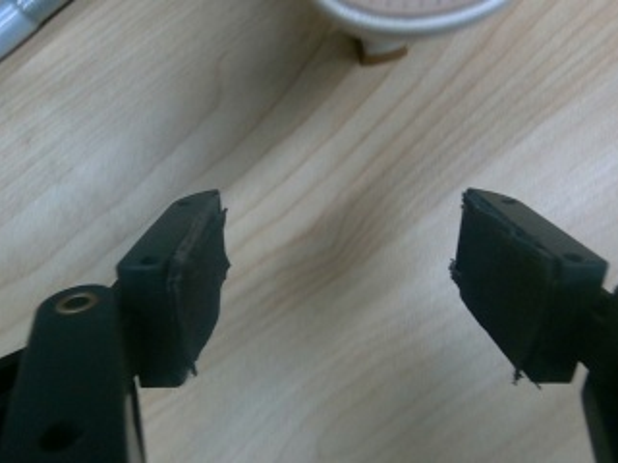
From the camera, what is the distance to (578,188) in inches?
5.56

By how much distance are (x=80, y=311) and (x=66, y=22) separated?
124 millimetres

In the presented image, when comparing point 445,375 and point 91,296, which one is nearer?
point 91,296

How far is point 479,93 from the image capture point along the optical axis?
14.2 centimetres

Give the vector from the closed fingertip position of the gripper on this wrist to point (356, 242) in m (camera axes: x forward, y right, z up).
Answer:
(0.037, 0.010, -0.008)

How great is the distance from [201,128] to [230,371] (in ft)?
0.280

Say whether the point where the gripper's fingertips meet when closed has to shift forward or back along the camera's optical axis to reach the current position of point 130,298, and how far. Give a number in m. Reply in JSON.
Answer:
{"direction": "back", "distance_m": 0.032}

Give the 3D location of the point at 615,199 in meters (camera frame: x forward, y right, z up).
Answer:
(0.141, 0.105, 0.011)

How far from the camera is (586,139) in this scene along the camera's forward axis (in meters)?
0.141

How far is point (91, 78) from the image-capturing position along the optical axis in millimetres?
146

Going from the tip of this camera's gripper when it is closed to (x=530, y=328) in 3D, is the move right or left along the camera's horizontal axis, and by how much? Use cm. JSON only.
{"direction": "right", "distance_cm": 3.5}

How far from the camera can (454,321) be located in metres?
0.144

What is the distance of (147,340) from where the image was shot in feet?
0.256

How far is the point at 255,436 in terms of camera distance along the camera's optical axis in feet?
0.483

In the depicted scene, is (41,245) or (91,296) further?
(41,245)

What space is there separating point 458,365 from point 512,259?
7.3 cm

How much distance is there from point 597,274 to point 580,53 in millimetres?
106

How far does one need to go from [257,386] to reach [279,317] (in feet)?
0.084

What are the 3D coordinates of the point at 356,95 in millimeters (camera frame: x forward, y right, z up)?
(143, 16, 47)

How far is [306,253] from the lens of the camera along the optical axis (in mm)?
145

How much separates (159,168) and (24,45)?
0.064 meters

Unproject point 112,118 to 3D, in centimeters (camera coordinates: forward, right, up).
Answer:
(14.7, -6.8, 3.9)

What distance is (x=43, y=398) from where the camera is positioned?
55mm

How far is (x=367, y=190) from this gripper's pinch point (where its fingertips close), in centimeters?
4.0
